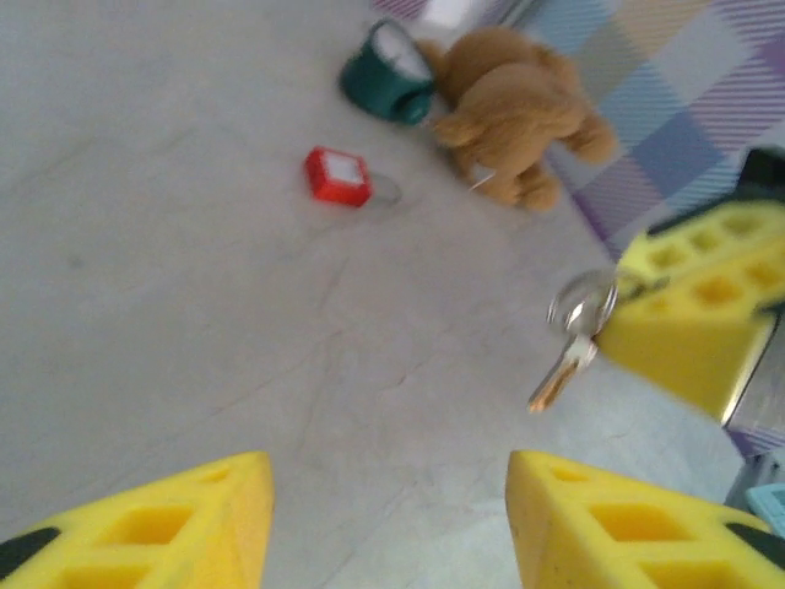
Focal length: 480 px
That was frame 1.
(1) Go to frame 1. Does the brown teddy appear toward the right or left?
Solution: right
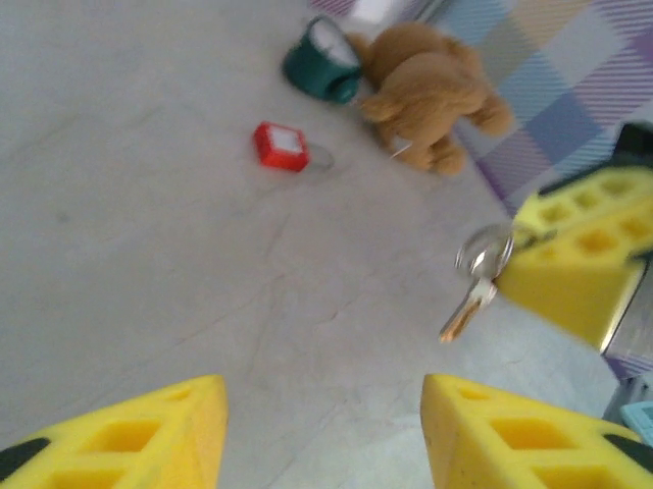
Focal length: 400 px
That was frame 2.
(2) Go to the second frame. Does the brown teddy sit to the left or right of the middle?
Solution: right
